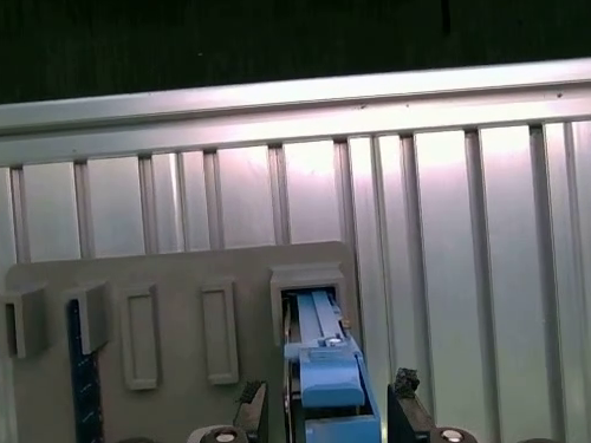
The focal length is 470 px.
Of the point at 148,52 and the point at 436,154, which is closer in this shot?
the point at 436,154

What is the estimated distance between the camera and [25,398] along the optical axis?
281 millimetres

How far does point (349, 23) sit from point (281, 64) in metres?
0.187

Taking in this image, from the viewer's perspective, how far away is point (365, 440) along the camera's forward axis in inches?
5.04

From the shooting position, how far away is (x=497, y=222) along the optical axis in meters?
0.283

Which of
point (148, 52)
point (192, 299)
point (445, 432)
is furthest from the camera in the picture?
point (148, 52)

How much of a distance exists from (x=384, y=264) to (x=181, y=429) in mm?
156

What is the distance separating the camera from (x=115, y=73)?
109.0 cm

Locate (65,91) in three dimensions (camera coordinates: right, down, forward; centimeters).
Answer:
(-54.5, -30.8, 109.4)

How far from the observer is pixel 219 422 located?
0.917ft

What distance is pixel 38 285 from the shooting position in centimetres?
27.6

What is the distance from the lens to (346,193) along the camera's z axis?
0.284 meters

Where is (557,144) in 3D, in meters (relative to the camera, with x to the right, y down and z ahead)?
(0.160, -0.047, 0.281)

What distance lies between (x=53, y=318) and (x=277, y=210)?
0.146m

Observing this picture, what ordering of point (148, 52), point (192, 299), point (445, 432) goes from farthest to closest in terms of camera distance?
point (148, 52), point (192, 299), point (445, 432)

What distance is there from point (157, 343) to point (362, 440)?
177 millimetres

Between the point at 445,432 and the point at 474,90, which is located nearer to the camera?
the point at 445,432

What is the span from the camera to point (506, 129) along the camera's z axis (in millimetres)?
281

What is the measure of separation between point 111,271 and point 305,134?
141mm

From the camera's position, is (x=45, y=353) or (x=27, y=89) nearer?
(x=45, y=353)

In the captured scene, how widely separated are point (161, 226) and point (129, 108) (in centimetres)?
7.4

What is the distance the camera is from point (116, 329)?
0.904ft

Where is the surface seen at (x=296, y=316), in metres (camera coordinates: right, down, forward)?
(0.000, 0.046, 0.233)
